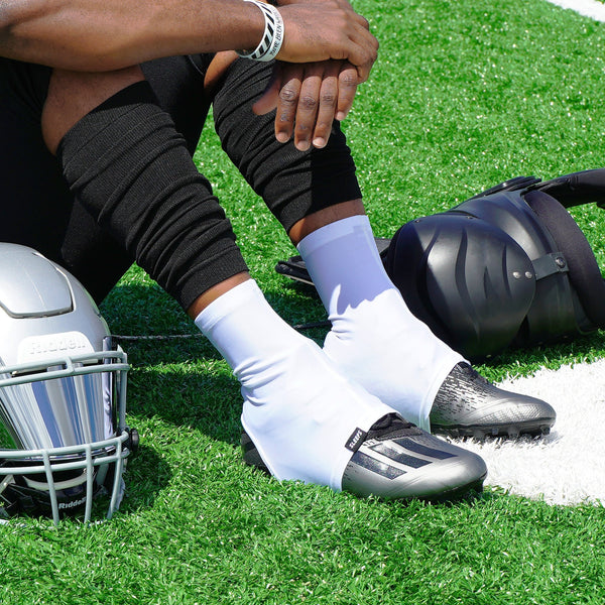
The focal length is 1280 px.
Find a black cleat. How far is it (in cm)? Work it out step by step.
Location: (401, 464)
Opposite edges: (242, 448), (486, 472)
Apparent span = √((486 - 242)² + (472 - 448)²) = 245 px
Actual span ≈ 28.4 cm
Depth = focal length × actual span / apparent span = 1280 × 28.4 / 245 = 148.4 cm
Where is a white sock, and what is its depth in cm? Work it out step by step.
Location: (288, 388)
Opposite edges: (222, 295), (343, 471)
Apparent span = √((343 - 222)² + (471 - 295)²) = 214 px
Actual span ≈ 25.6 cm
Depth = focal length × actual span / apparent span = 1280 × 25.6 / 214 = 153.1 cm
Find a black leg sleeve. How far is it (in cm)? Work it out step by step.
Location: (150, 193)
Opposite edges: (94, 110), (213, 283)
Apparent span = √((213 - 94)² + (283 - 110)²) = 210 px
Actual span ≈ 24.5 cm
Depth = focal length × actual span / apparent span = 1280 × 24.5 / 210 = 149.3 cm
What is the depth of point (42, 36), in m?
1.444
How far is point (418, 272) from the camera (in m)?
1.929
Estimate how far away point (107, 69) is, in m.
1.483
